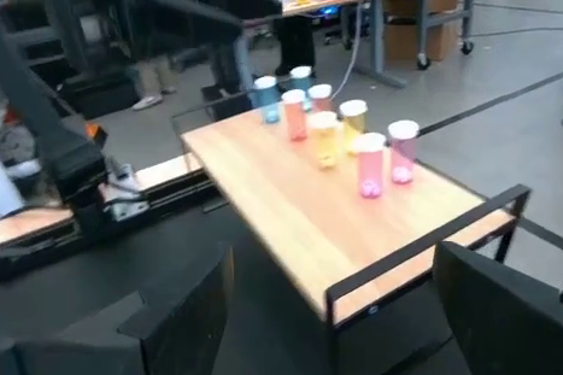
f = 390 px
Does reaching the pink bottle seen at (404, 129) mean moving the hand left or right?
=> right
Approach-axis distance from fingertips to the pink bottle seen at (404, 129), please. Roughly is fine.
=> 28 cm
